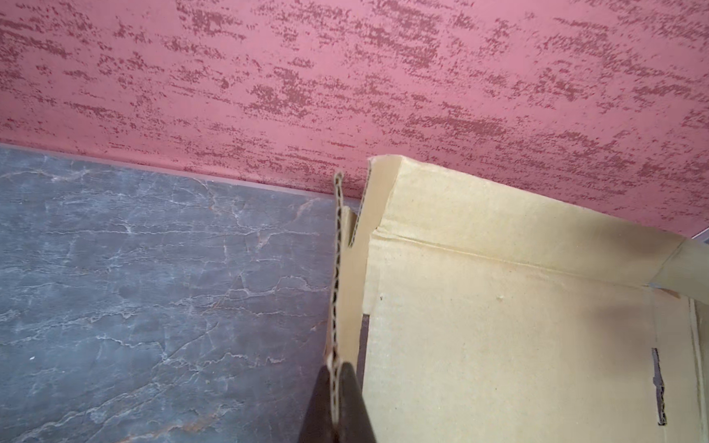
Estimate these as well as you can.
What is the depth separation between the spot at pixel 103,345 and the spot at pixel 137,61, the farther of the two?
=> That's about 7.1cm.
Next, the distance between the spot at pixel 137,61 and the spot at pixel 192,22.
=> 8.0cm
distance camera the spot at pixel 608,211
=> Somewhere near 48.7cm.
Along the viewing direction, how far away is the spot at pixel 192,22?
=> 26.1cm, roughly.
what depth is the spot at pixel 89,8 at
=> 24.6cm.
